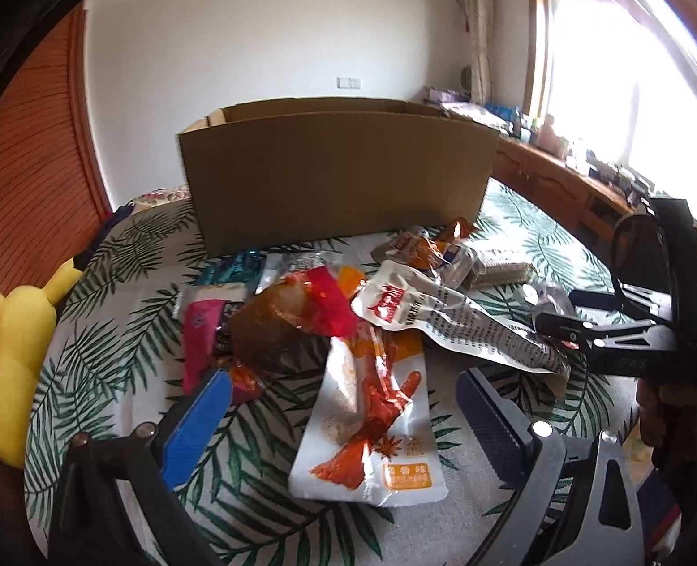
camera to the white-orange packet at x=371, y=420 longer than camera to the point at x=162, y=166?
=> No
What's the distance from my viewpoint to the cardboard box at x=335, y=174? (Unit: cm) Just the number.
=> 22.0
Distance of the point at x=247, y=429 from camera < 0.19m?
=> Yes
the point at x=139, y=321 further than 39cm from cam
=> No
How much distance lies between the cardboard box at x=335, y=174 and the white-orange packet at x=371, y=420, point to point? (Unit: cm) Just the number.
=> 18.7
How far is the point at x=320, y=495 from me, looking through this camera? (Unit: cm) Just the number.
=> 8.7
